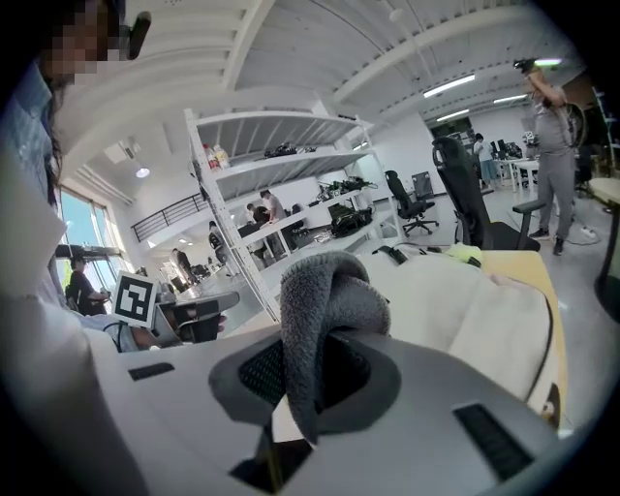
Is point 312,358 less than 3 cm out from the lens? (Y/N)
N
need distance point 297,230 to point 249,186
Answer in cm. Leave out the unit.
381.9
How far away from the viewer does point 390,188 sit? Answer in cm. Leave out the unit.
202.3
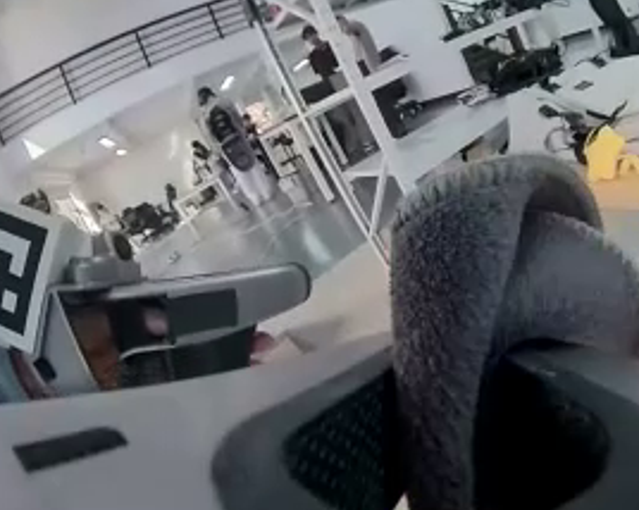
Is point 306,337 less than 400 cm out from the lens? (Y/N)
Y
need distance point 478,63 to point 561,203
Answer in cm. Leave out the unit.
532.4
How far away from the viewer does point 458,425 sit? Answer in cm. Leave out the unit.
8.1
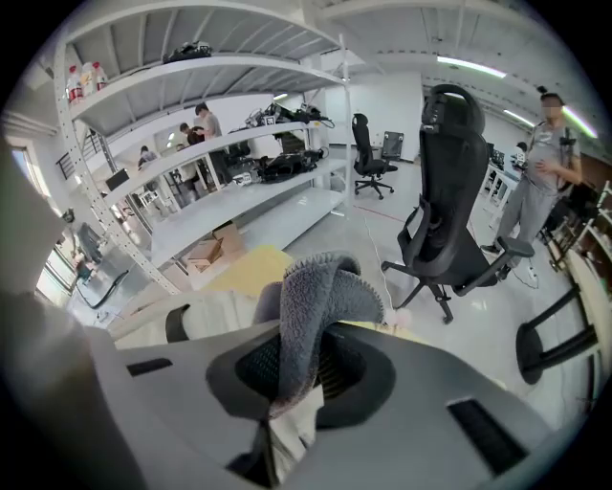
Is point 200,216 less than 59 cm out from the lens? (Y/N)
N
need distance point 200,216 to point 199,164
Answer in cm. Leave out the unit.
275.8
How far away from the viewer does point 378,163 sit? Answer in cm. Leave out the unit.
170.0
